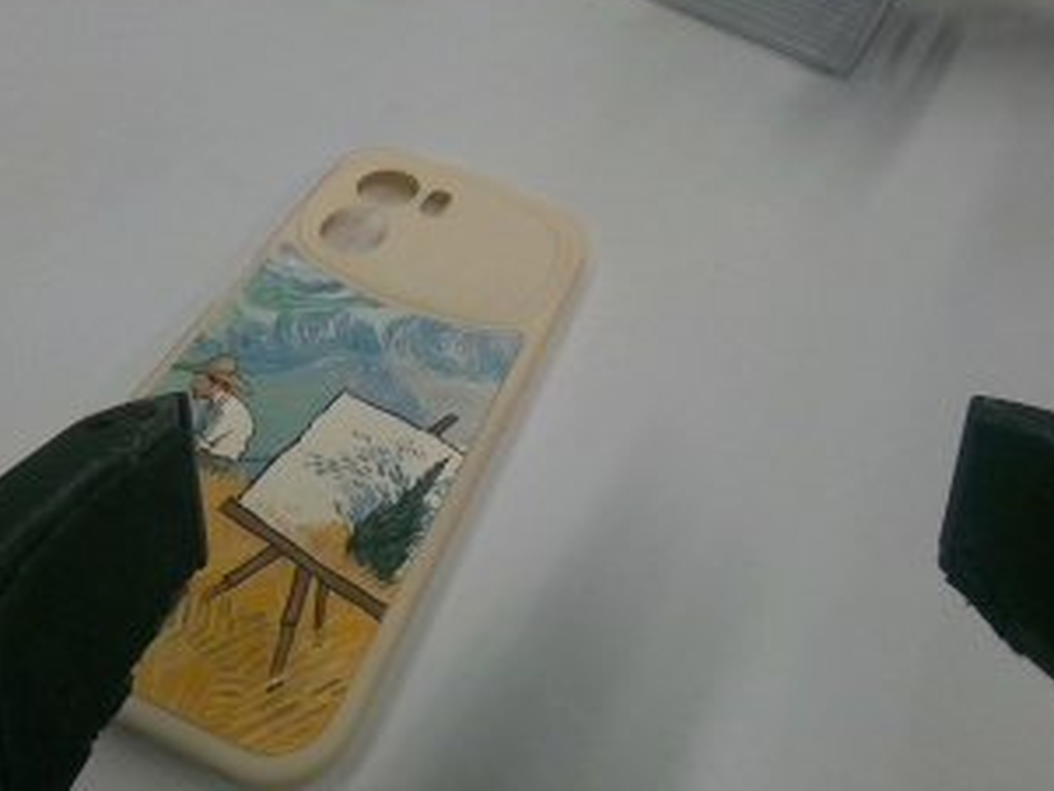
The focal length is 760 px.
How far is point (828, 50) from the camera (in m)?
0.34
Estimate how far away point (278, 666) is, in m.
0.15
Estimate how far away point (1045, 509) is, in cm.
7.5
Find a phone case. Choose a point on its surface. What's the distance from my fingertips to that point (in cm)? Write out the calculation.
Where the fingertips would meet: pixel (569, 421), depth ≈ 11.4 cm
Phone case: pixel (351, 365), depth ≈ 20.0 cm
Ahead = object depth − fingertip depth = 20.0 − 11.4 = 8.6 cm
Right of the fingertips ≈ -5.0 cm
Down from the fingertips ≈ -0.9 cm
Distance = √(ahead² + right² + down²) = √(8.6² + (-5.0)² + (-0.9)²) = 10.0 cm
